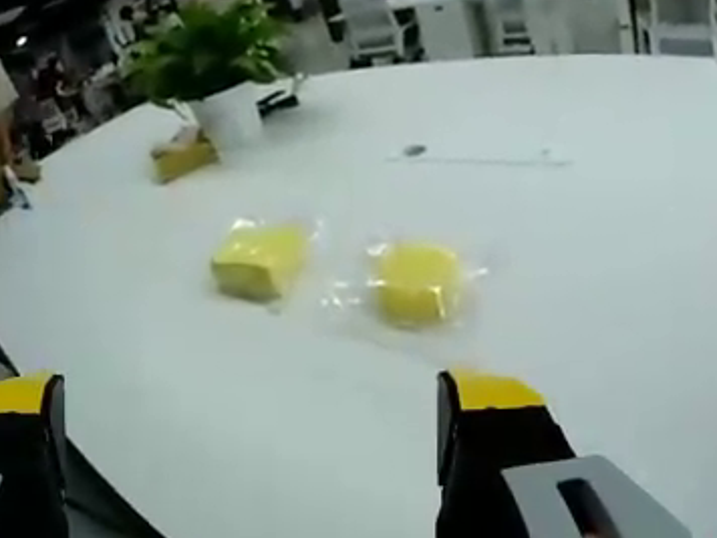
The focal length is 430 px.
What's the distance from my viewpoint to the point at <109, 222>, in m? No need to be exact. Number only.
0.70
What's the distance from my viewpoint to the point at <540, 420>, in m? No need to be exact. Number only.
0.09
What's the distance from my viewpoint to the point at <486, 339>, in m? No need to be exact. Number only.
0.35
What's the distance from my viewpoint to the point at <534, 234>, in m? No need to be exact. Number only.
0.44
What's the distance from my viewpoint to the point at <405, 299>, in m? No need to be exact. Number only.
0.37
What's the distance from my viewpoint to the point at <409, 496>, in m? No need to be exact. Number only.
0.25
